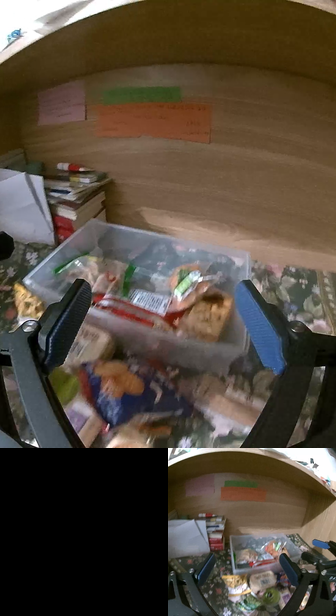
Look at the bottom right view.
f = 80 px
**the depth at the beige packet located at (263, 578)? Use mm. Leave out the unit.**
200

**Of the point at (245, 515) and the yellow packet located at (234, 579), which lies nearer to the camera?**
yellow packet located at (234, 579)

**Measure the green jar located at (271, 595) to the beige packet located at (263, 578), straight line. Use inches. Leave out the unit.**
2.5

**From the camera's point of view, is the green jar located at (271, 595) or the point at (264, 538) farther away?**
point at (264, 538)

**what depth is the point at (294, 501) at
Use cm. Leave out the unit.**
38.9

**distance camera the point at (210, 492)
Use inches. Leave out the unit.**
10.8

